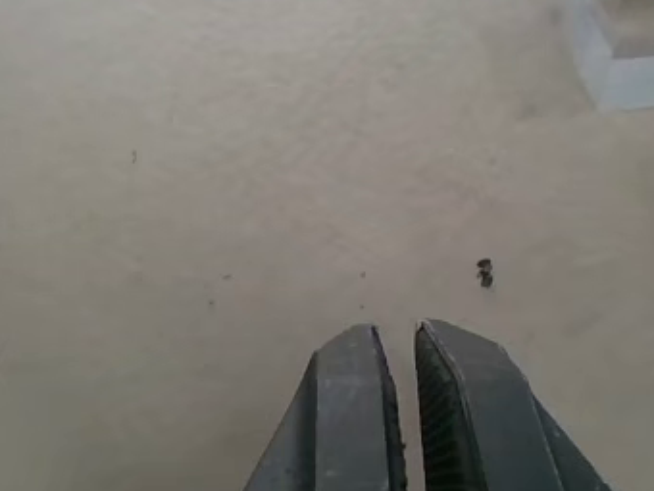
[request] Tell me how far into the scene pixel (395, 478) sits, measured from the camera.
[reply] 2.6 inches
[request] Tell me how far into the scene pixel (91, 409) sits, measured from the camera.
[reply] 5.0 inches
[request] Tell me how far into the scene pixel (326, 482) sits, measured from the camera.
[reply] 2.6 inches
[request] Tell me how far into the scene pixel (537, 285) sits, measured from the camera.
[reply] 5.4 inches
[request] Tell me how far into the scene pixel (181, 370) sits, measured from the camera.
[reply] 5.2 inches
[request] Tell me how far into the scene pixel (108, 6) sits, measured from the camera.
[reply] 8.3 inches
